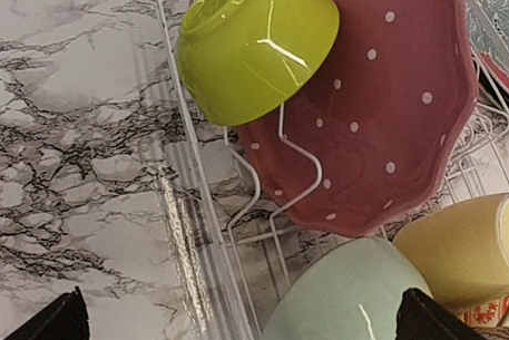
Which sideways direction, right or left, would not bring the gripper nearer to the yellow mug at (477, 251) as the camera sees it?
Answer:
Left.
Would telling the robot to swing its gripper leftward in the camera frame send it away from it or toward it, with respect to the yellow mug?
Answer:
Away from it.
